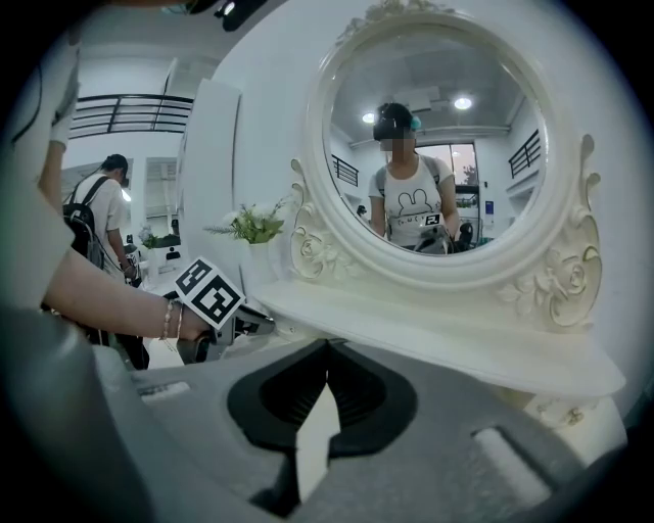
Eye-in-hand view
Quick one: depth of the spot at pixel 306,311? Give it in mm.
approximately 265 mm
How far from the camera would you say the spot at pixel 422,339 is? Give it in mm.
approximately 179 mm
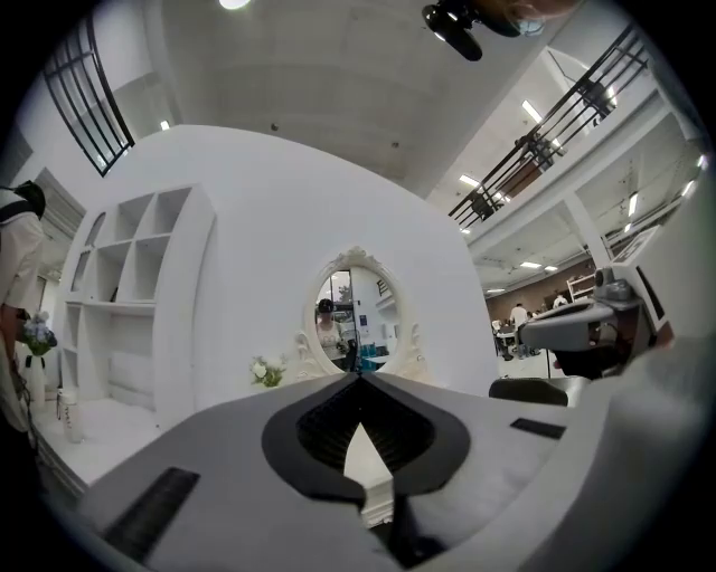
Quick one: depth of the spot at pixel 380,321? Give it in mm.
approximately 907 mm
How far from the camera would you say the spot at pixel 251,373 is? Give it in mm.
approximately 540 mm
